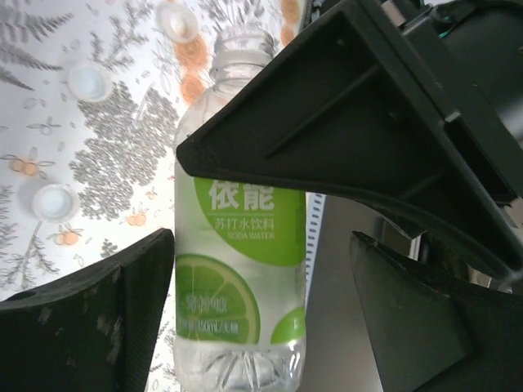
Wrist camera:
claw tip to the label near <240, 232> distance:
2.5 cm
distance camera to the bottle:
12.6 cm
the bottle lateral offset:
left: 0.8 cm
